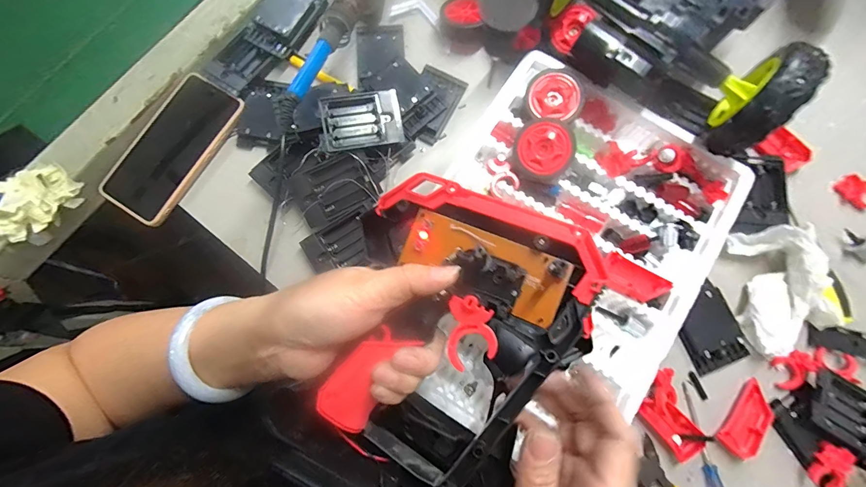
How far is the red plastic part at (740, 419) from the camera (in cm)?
35.0
